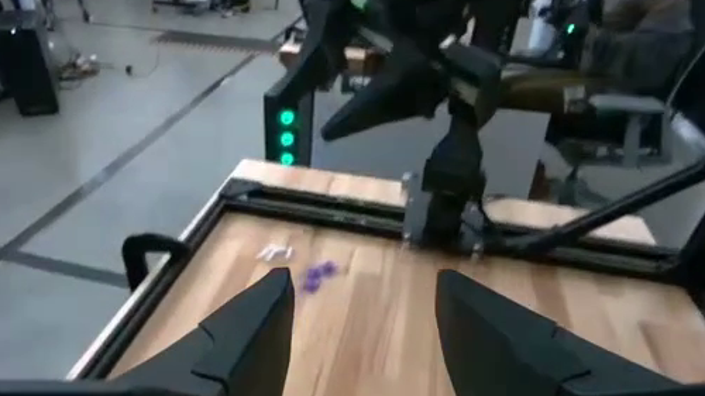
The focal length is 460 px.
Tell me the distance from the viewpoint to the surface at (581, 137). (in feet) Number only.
6.1
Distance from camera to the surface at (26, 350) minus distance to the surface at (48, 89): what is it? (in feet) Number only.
-5.0
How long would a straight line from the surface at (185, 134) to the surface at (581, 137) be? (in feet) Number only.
7.5
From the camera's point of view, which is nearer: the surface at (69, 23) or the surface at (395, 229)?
surface at (395, 229)
